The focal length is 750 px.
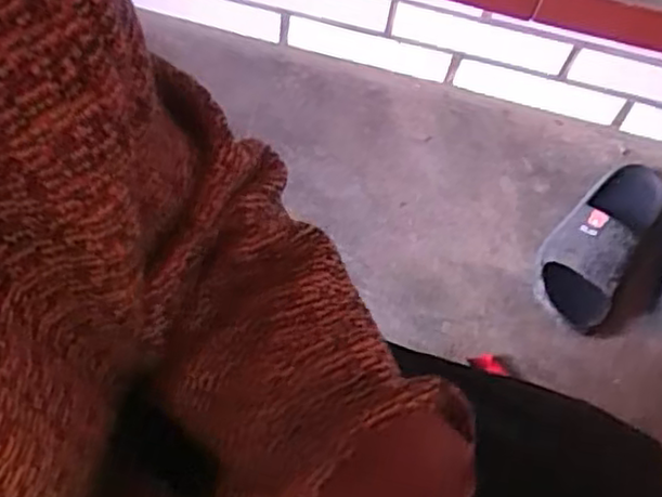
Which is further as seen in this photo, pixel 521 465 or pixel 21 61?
pixel 521 465

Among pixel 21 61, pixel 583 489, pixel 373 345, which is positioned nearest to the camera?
pixel 21 61

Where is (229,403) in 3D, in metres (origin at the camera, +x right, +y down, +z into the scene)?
(-0.041, 0.062, 0.301)

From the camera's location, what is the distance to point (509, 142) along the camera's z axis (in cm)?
105.4

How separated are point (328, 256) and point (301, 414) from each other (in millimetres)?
77

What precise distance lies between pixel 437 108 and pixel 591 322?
35.3 centimetres

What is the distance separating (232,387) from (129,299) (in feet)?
0.203

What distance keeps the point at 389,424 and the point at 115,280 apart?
10.8 cm

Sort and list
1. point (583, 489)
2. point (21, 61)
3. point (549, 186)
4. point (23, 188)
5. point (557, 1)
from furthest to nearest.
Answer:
1. point (549, 186)
2. point (557, 1)
3. point (583, 489)
4. point (23, 188)
5. point (21, 61)

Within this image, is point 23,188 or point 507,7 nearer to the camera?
point 23,188

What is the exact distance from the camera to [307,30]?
3.441 ft

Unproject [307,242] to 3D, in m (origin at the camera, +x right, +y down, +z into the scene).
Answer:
(-0.011, -0.003, 0.333)

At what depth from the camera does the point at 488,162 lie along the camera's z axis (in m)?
1.034

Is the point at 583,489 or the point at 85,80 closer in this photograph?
the point at 85,80

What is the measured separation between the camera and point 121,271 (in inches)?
9.83

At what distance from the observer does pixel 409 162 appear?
99.9 centimetres

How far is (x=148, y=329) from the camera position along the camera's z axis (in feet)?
0.990

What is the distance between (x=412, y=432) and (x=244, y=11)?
88.2 centimetres

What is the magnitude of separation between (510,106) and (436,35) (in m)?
0.159

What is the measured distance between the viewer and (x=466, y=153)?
1027mm

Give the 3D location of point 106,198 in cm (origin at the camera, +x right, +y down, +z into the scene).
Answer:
(-6.6, -1.5, 22.0)

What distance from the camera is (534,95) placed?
1.066 m

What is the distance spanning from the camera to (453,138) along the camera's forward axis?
1.034 meters
